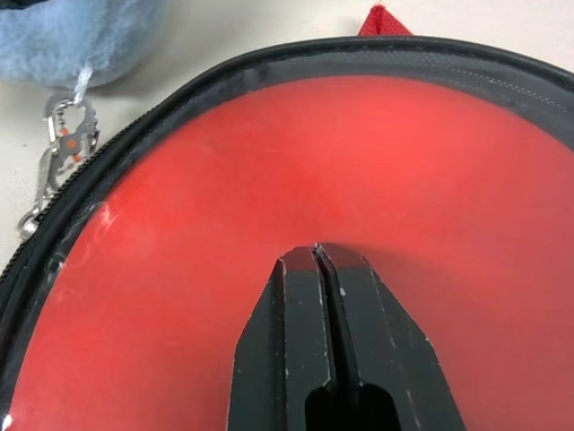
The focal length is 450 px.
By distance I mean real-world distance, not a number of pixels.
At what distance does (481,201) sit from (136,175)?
88 mm

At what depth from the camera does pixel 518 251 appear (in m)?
0.105

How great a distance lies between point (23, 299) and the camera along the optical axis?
0.100 meters

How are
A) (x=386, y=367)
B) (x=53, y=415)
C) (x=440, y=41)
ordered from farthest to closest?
(x=440, y=41)
(x=53, y=415)
(x=386, y=367)

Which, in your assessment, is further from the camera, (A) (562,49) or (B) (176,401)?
(A) (562,49)

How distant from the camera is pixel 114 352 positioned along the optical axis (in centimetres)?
9.9

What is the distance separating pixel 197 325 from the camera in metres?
0.101

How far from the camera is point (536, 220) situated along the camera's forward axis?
0.109 meters

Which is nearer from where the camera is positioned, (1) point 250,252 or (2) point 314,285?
(2) point 314,285

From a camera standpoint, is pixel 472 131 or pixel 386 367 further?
pixel 472 131

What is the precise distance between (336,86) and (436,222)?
4.7cm

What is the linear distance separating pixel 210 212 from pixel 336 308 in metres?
0.051

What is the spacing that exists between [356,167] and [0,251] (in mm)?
111

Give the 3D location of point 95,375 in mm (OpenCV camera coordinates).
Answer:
(-43, 35, 96)

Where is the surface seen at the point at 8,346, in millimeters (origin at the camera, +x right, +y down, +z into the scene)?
(-63, 30, 97)

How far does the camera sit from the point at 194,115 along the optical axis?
124 mm

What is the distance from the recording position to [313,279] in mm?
78

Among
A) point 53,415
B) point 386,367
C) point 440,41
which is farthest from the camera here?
point 440,41

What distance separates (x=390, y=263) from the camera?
10.5cm

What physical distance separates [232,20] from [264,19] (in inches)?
0.49

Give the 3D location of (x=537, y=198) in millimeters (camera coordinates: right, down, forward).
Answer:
(61, -4, 112)

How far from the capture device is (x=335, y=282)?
0.252ft
